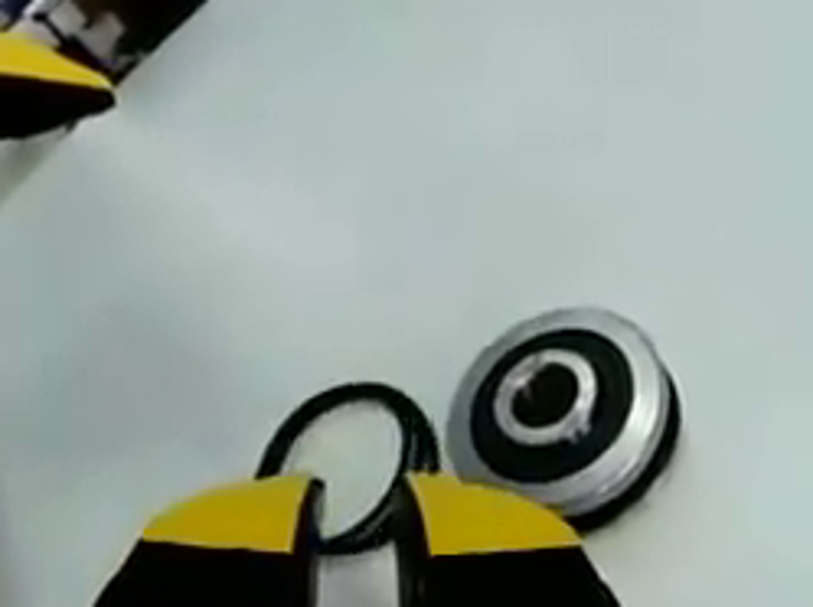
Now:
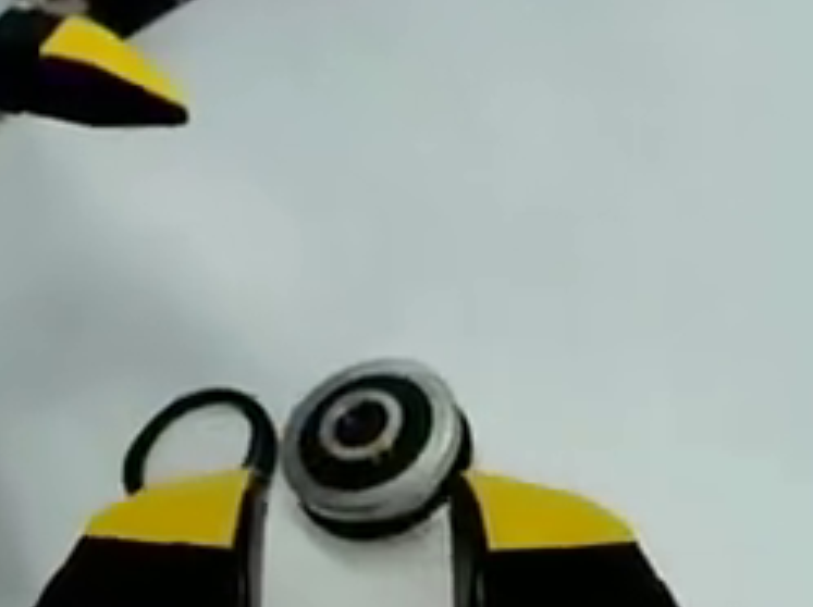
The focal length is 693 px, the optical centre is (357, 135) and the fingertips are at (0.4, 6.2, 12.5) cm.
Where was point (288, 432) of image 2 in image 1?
[454, 420]
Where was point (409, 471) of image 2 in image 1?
[616, 445]
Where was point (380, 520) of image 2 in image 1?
[590, 511]
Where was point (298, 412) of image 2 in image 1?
[461, 395]
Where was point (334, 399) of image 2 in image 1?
[503, 372]
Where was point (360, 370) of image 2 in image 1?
[524, 331]
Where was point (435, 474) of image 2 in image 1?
[652, 442]
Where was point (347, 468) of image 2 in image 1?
[536, 453]
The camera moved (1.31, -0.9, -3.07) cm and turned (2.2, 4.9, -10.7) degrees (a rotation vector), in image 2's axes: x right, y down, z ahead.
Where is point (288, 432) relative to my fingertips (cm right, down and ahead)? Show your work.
Same point in image 1: (454, 420)
Lens distortion: too large to triangulate
Depth ≈ 15.2 cm
Right of the camera ≈ -1.6 cm
Down from the camera ≈ 7.0 cm
From the fingertips = (right, down, depth) - fingertips = (-1.6, 7.0, 15.2) - (0.4, 6.2, 12.5) = (-2.0, 0.8, 2.7) cm
Would the fingertips close on that exact spot? no
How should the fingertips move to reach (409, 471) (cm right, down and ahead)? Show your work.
Same point in image 1: (616, 445)
Lens distortion: too large to triangulate
Depth ≈ 13.2 cm
Right of the camera ≈ 1.1 cm
Down from the camera ≈ 7.0 cm
From the fingertips = (right, down, depth) - fingertips = (1.1, 7.0, 13.2) - (0.4, 6.2, 12.5) = (0.7, 0.8, 0.7) cm
Would the fingertips close on that exact spot? maybe
